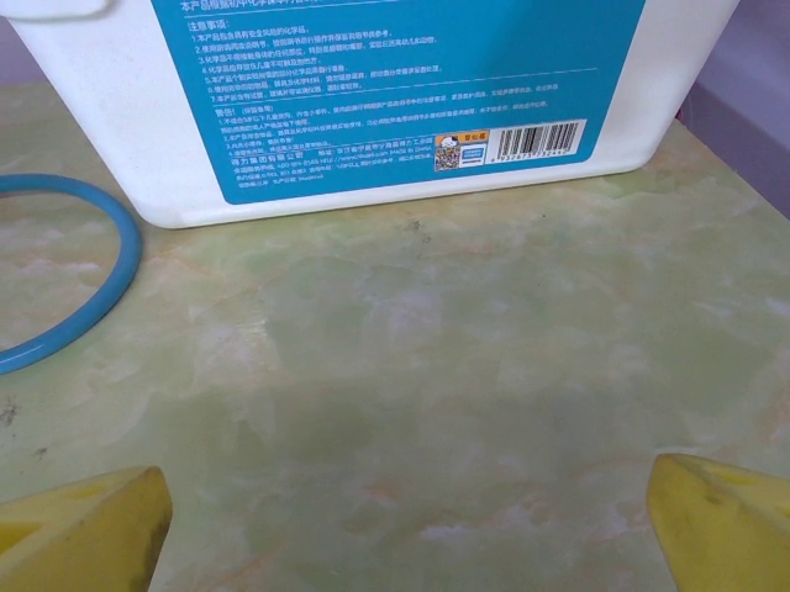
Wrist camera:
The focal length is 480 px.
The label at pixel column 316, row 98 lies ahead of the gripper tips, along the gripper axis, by 14 cm.
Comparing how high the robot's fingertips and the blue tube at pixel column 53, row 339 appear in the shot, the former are lower.
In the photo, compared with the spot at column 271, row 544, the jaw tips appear higher.
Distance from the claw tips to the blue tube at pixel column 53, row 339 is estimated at 17 cm.
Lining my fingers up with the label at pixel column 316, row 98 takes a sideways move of 3 cm to the left.
